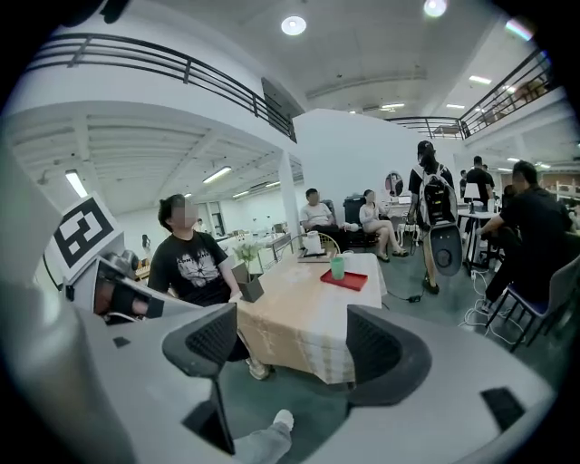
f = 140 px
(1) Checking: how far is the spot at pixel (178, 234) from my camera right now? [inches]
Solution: 30.6 in
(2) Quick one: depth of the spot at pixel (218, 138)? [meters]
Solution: 1.780 m
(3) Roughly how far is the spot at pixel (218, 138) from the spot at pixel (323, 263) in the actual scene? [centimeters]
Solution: 242.4 cm
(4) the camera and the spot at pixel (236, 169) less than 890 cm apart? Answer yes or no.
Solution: yes
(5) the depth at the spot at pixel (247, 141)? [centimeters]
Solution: 213.9 cm
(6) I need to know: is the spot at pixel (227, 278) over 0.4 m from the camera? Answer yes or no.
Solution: yes
